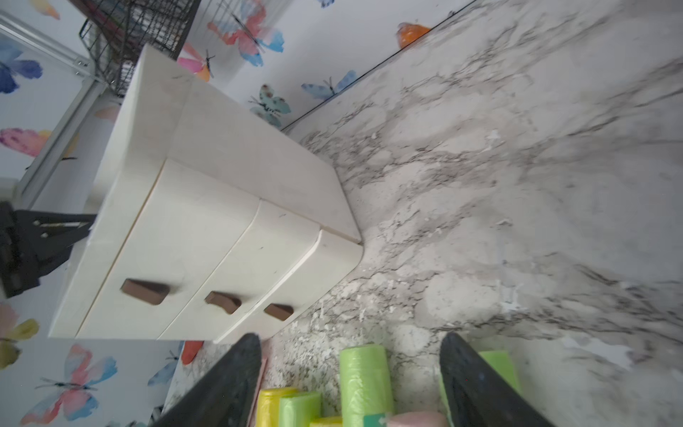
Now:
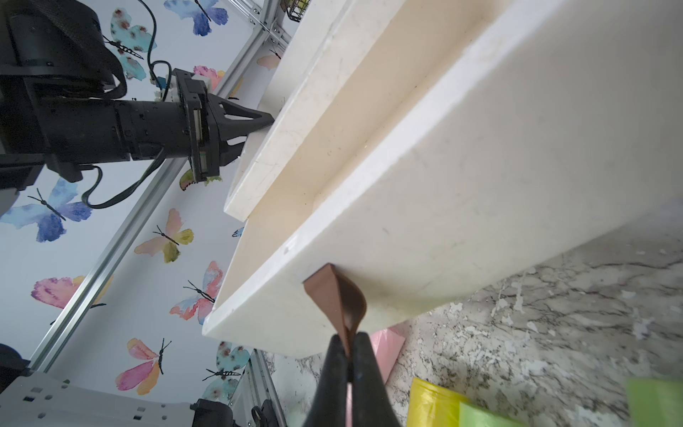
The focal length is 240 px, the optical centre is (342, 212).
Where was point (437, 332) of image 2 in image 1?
[285, 347]
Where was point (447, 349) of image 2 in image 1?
[290, 358]
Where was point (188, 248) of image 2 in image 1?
[32, 342]
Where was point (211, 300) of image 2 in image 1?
[82, 387]
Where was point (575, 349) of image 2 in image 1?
[341, 336]
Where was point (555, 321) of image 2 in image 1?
[335, 321]
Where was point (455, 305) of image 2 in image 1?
[294, 323]
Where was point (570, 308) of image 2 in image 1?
[340, 311]
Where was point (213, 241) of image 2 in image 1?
hidden
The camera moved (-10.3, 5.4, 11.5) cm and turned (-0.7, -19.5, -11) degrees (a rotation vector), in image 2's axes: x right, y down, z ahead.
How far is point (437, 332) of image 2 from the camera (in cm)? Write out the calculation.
Same point in image 1: (285, 347)
Lens distortion: small, but non-square pixels can throw off triangulation
Depth ≈ 27.2 cm
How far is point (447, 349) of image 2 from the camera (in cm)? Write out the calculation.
Same point in image 1: (290, 358)
Lens distortion: small, but non-square pixels can throw off triangulation
Depth ≈ 25.4 cm
